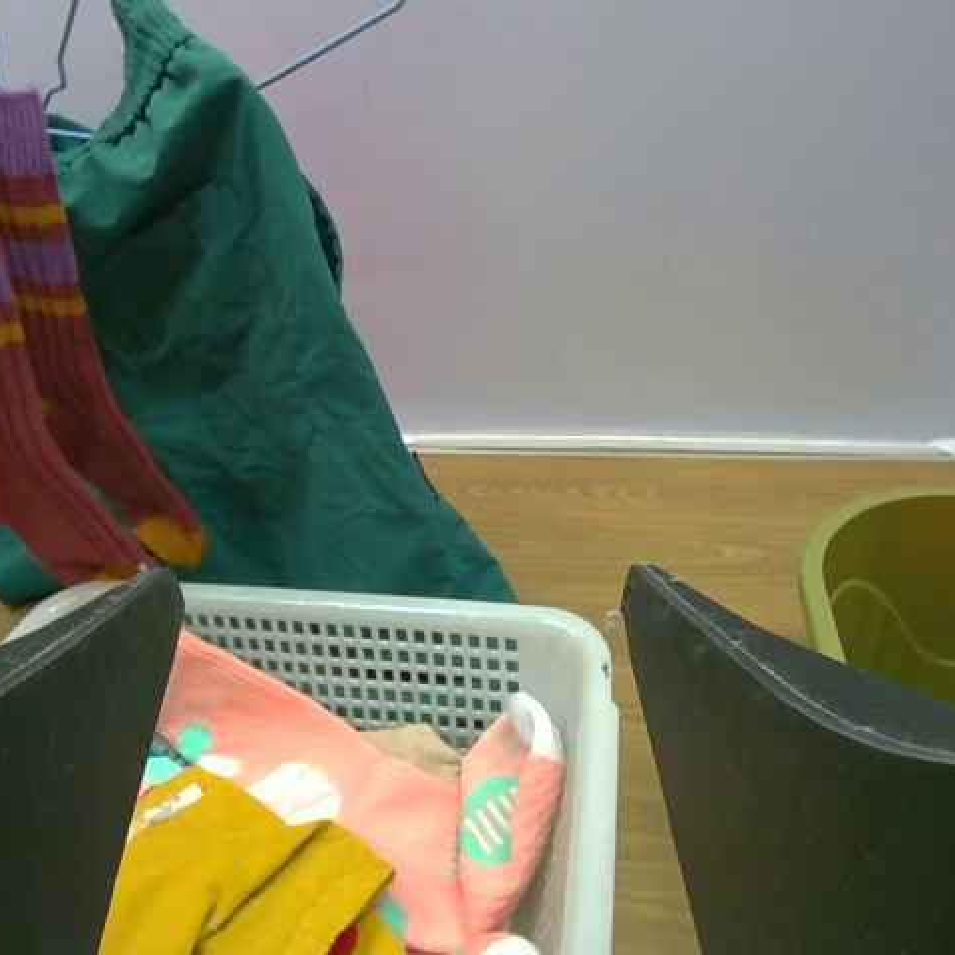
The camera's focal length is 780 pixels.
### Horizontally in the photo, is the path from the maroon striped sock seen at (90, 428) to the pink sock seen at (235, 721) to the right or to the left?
Right.

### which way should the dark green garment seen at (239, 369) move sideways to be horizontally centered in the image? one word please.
Right.

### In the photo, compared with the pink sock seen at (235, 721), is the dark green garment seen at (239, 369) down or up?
Up.

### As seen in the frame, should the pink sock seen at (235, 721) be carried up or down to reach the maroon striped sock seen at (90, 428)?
Up.

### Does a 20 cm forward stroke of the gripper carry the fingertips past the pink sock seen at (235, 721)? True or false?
True.

